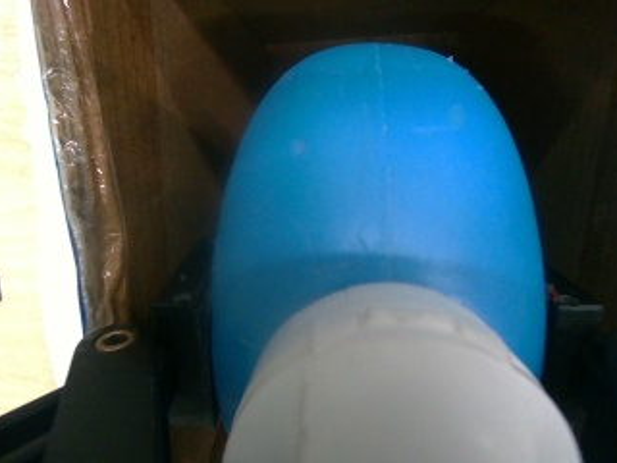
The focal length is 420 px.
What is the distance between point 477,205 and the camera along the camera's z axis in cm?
5.9

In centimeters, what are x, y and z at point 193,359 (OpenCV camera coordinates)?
(-1.9, 2.1, 7.0)

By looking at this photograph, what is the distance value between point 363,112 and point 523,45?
0.08 m

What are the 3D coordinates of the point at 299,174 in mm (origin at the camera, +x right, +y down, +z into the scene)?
(-1, -8, 57)

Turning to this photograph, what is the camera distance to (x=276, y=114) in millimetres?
62

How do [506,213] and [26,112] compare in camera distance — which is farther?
[26,112]

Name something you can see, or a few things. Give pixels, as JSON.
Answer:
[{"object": "white cap", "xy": [400, 377]}]

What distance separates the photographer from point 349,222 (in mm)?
56

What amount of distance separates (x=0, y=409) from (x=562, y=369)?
13.33 inches

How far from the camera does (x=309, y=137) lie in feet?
0.19

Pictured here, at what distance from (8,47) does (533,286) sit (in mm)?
278

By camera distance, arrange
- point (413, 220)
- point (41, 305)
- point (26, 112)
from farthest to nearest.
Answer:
point (41, 305)
point (26, 112)
point (413, 220)

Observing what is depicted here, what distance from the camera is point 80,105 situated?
2.47 inches

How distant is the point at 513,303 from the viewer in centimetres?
6.2

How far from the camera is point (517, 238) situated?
62mm

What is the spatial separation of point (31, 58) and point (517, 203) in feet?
0.85

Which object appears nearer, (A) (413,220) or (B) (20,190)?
(A) (413,220)

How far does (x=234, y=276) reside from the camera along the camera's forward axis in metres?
0.06
